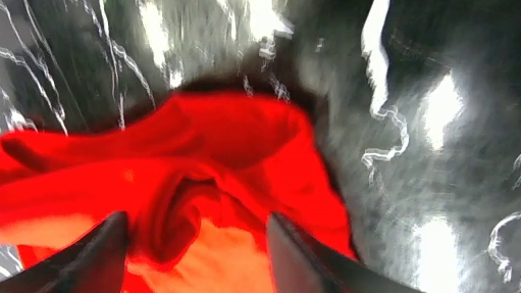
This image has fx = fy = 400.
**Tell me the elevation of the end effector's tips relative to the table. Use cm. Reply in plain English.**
The drop is 5.7 centimetres.

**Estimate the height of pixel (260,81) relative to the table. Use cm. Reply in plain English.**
Its height is 0.0 centimetres.

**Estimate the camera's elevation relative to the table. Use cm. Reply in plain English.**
The camera is at 14.5 centimetres.

